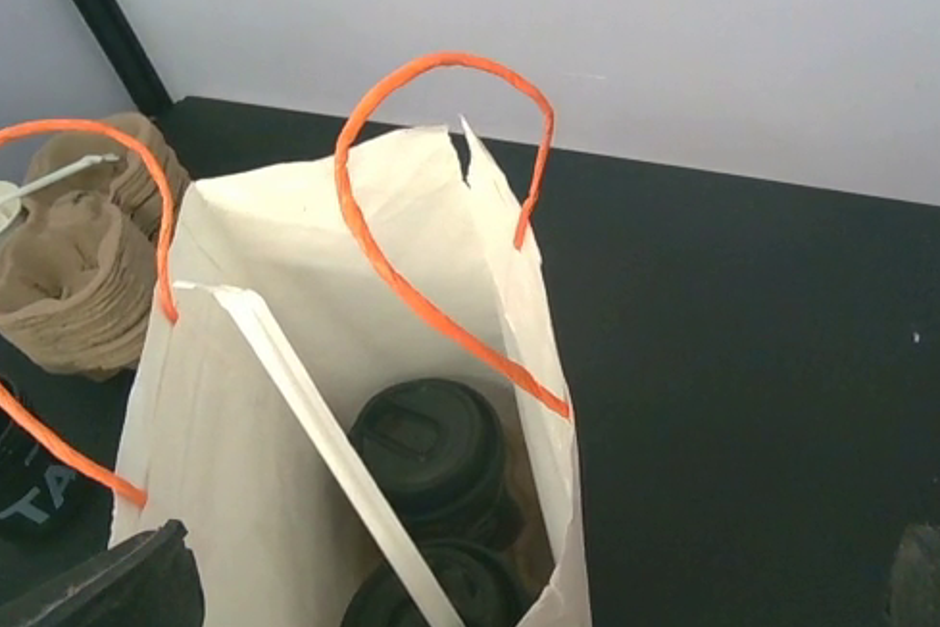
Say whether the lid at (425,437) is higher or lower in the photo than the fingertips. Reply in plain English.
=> In the photo, the lid at (425,437) appears higher than the fingertips.
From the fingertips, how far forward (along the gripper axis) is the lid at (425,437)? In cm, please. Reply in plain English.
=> Ignoring sideways offset, the lid at (425,437) is ahead of the fingertips along the gripper's axis by 25.0 cm.
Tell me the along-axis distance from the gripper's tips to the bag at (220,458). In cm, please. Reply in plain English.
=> Along the gripper's pointing direction, the bag at (220,458) lies ahead of the fingertips by 14.8 cm.
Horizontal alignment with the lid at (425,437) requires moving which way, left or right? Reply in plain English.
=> For alignment with the lid at (425,437), the direction of travel is left.
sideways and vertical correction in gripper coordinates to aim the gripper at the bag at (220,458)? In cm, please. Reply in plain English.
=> To line the gripper up with the bag at (220,458) in its own frame, it should move 11.6 cm to the left and 9.8 cm down.
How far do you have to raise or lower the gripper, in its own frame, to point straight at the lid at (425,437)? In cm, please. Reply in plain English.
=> In the gripper's own frame, the vertical correction needed to align with the lid at (425,437) is 16.1 cm down.
